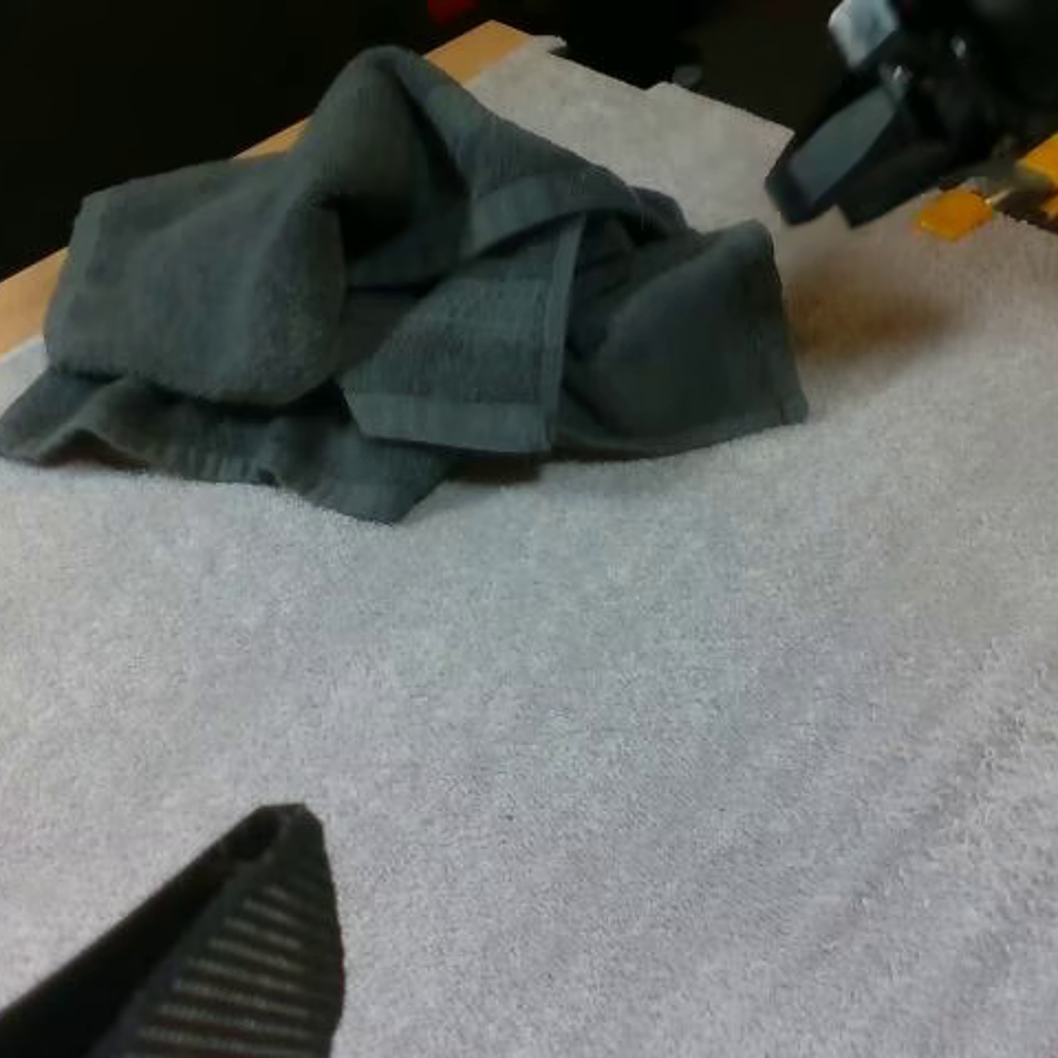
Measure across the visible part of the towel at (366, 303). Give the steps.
Real size ≈ 16.9 cm
Edge pixels: (319, 104), (414, 505)
Apparent size = √((414 − 319)² + (505 − 104)²) = 412 px
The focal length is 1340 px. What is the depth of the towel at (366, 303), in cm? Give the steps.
Depth = focal length × real size / apparent size = 1340 × 16.9 / 412 = 55.0 cm
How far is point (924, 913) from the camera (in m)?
0.415
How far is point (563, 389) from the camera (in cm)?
53.9
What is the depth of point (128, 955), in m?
0.076
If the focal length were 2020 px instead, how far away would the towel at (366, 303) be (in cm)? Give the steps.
Depth = focal length × real size / apparent size = 2020 × 16.9 / 412 = 82.9 cm
